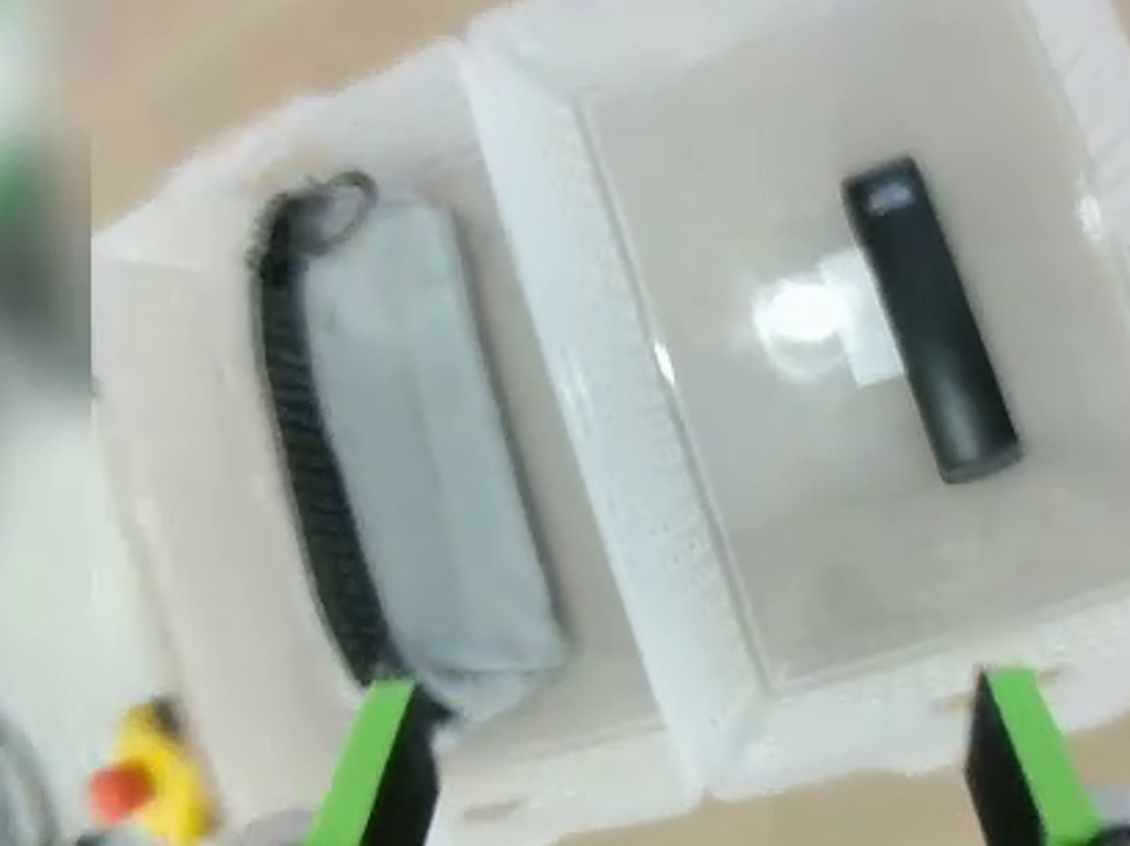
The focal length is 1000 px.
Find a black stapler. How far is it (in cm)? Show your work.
Position in the image: (932, 316)
Endpoints: (876, 169), (986, 473)
Apparent span = √((986 − 876)² + (473 − 169)²) = 323 px
Physical span ≈ 11.2 cm
Distance = focal length × physical span / apparent span = 1000 × 11.2 / 323 = 34.7 cm
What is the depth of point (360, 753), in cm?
12.0
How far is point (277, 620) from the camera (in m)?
0.441
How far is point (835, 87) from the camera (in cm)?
38.2
